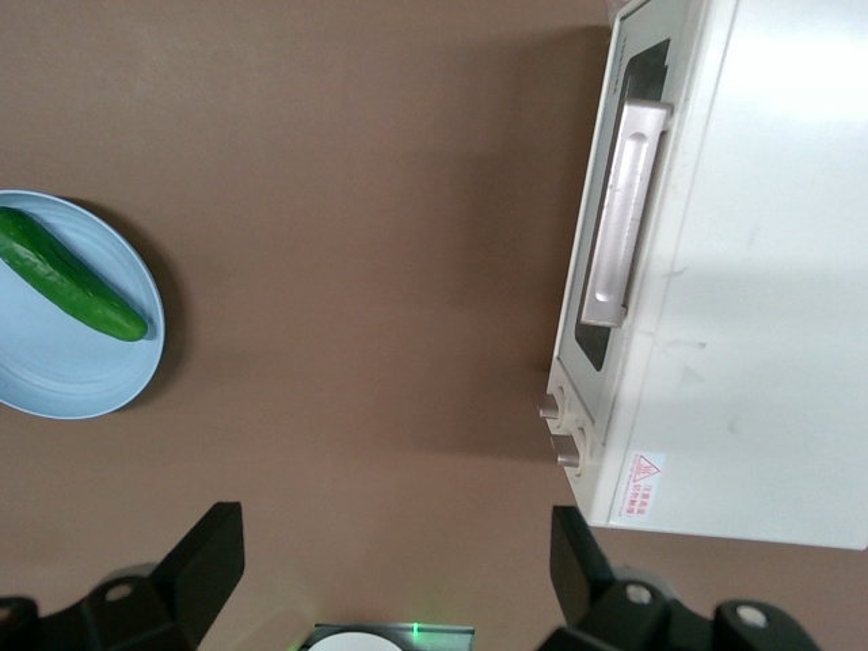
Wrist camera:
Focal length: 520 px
Q: Align with the silver bar handle located at 643,118: left or right? Answer in a sentence.
A: The silver bar handle located at 643,118 is positioned to the gripper's right.
Q: End effector frame, image vertical: up or down toward the silver bar handle located at 643,118? Answer in a sentence.
A: Pointing the TCP at the silver bar handle located at 643,118 means moving it in the image up.
Q: How far forward of the tool tip is the silver bar handle located at 643,118, along the tool axis? Answer in a sentence.
A: Depth-wise, along the approach, the silver bar handle located at 643,118 lies in front of the fingers by 15.6 cm.
